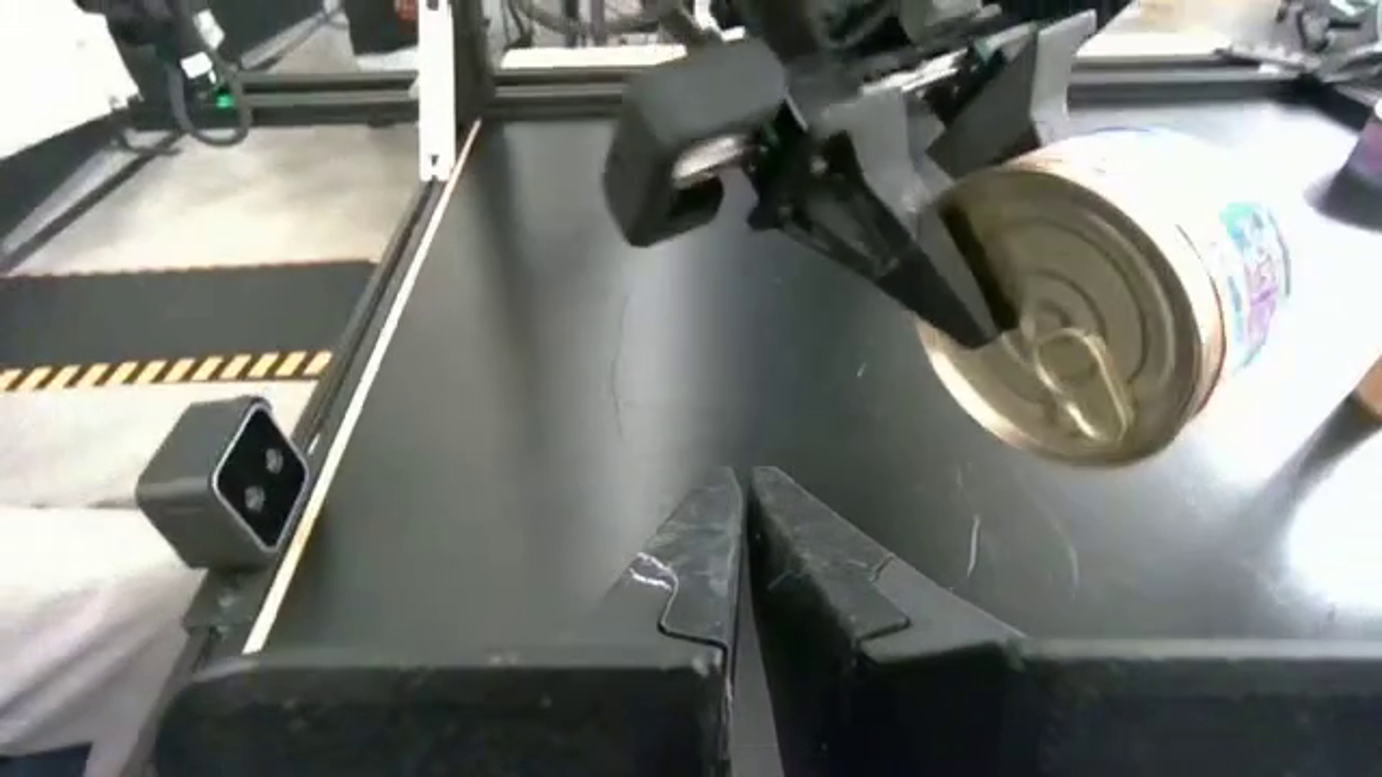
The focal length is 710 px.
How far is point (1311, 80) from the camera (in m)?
0.61
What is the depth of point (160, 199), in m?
2.07
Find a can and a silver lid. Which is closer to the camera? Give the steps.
Can: pixel (1126, 234), depth ~ 15.4 cm
Silver lid: pixel (1091, 380), depth ~ 17.7 cm
Compare the depths: 15.4 < 17.7
Closer to the camera: can
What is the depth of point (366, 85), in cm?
60.2
